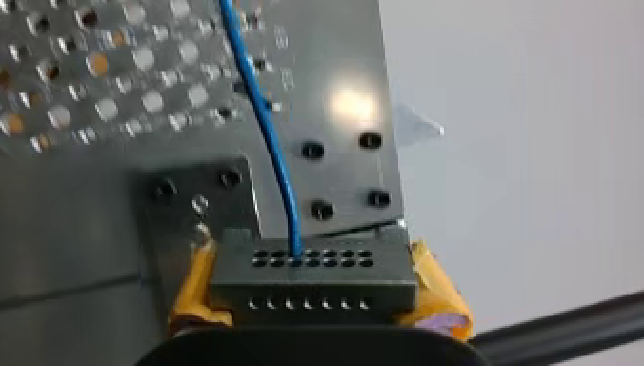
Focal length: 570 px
[request] Nearer to camera: the grey connector seen at (279, 300), or the perforated desk seen at (12, 61)?
[reply] The grey connector.
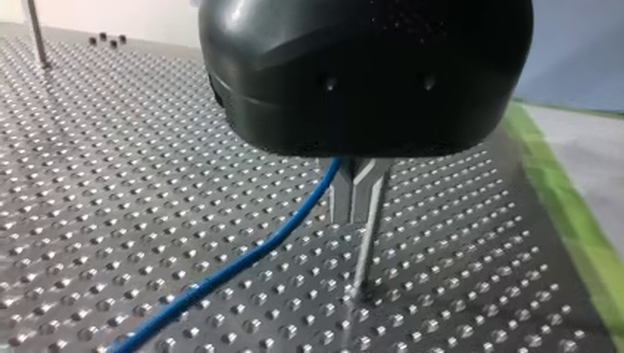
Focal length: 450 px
[request] Nearer to camera: the point at (573, 71), or the point at (28, 81)?
[reply] The point at (28, 81).
